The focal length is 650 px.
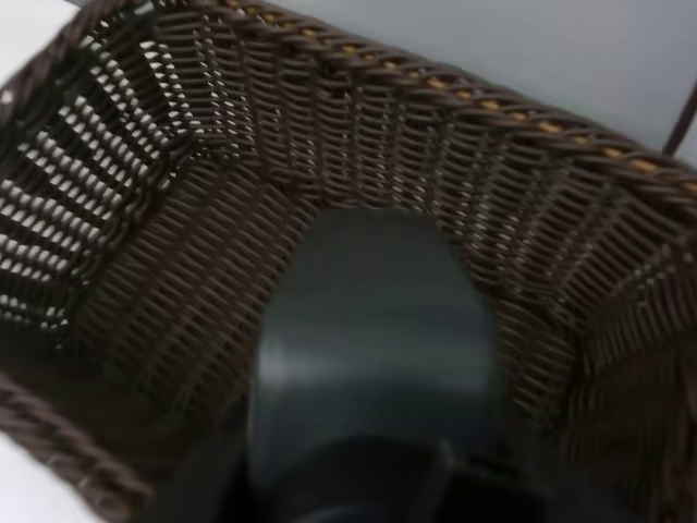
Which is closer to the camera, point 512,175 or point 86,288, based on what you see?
point 512,175

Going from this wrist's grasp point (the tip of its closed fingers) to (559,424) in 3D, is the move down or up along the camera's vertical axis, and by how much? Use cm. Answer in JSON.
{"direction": "down", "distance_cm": 3.8}

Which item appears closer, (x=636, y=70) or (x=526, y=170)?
(x=526, y=170)

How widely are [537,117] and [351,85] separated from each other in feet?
0.25

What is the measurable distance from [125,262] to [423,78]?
0.18 meters

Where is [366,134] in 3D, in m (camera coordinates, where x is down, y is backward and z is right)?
(-0.057, -0.285, 0.008)

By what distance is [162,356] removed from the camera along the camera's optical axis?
1.037 ft

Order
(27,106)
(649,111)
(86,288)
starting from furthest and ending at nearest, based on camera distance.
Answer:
(86,288) → (649,111) → (27,106)

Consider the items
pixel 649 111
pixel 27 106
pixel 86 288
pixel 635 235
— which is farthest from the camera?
pixel 86 288

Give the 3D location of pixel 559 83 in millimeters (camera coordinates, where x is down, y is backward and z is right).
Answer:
(-86, -312, 100)

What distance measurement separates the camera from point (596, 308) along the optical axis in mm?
283

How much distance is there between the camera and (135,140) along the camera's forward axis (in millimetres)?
327

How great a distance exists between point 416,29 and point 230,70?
98mm

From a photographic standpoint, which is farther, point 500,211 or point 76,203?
point 76,203

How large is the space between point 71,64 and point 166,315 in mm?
121

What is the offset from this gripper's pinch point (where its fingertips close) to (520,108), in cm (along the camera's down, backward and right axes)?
(-8.7, -11.5, 5.7)

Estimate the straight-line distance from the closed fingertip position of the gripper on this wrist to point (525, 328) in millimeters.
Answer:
203

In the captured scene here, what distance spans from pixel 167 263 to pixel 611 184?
0.700 ft

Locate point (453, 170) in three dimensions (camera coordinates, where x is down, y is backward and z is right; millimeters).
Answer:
(-40, -275, 44)

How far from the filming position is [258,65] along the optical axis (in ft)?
0.94

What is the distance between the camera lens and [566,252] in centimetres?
27.6

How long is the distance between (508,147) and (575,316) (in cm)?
9.2

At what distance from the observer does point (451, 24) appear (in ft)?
1.05

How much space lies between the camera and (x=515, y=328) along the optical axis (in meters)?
0.31

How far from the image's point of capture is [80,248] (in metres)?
0.33

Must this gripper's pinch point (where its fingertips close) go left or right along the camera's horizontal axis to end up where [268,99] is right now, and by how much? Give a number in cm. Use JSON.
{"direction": "left", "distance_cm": 4.1}

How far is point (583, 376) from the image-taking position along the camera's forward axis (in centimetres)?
28.7
